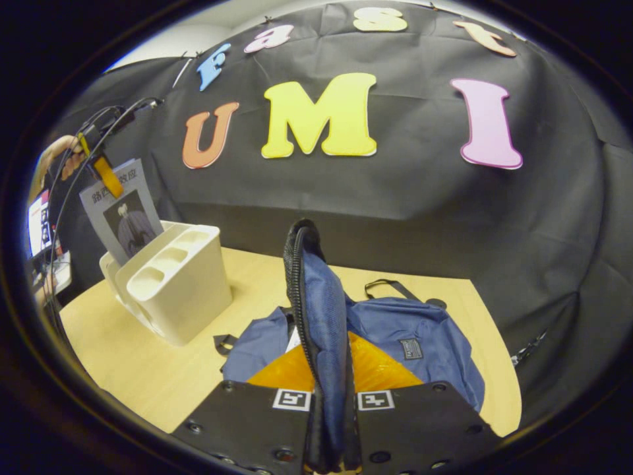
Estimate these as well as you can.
distance pixel (434, 179) and pixel (198, 152)
Give it in cm. Round it.
85 centimeters.
Which is closer to where the photo was taken from, pixel (434, 179) or pixel (357, 171)?
Pixel (434, 179).
Looking at this photo, what's the depth of pixel (436, 103) (cm)? Round it.
36 centimeters.
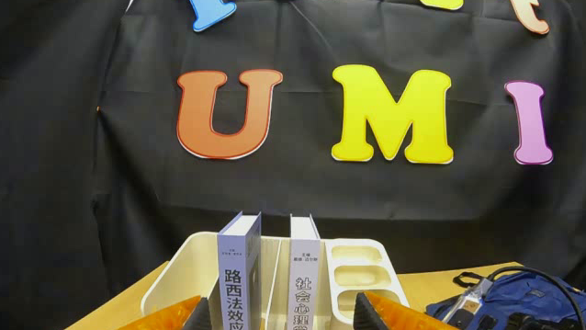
distance pixel (297, 133) and pixel (388, 238)
Give it in cm. Round it.
40 centimeters.
Looking at this photo, what's the depth of pixel (297, 133) (cm)? Round it.
76 centimeters.
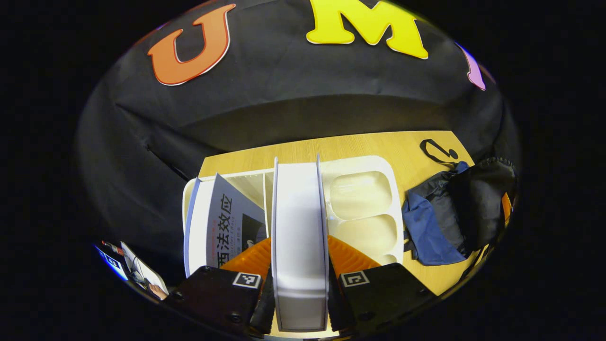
distance the wooden table @ (360, 145) and the bookshelf @ (364, 166)
Give it in cm. Round it.
29 centimeters.
Looking at this photo, what's the depth of the bookshelf @ (364, 166) (cm)? Round it.
19 centimeters.
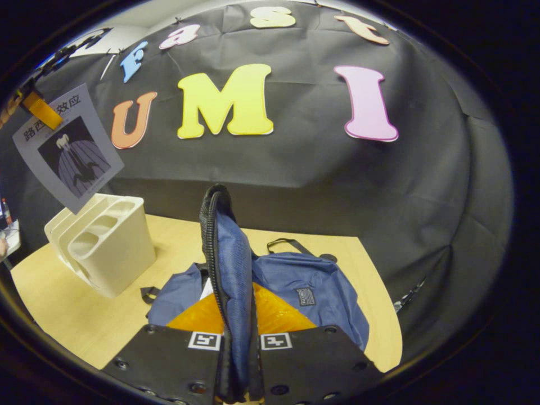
distance pixel (227, 92) and pixel (148, 136)
Give it in cm. Round it.
39 centimeters.
Looking at this photo, what's the depth of the white bookshelf @ (107, 242) (cm)? Round it.
23 centimeters.
